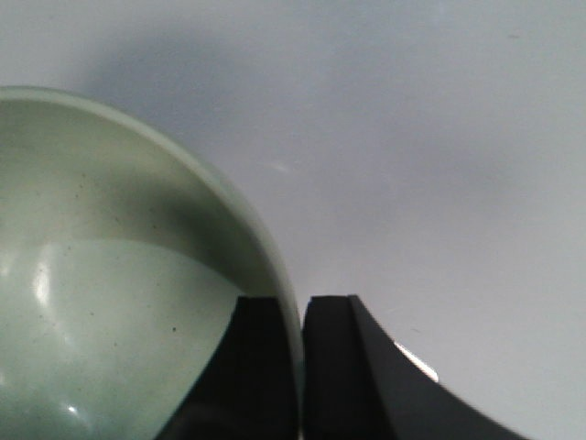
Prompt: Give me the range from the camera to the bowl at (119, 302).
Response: 14.4 centimeters

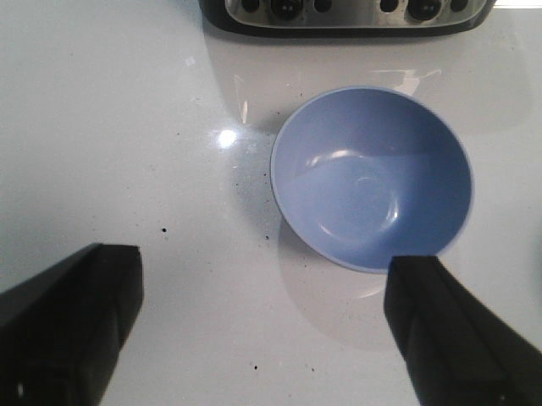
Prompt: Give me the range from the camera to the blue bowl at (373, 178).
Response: 32.8 centimeters

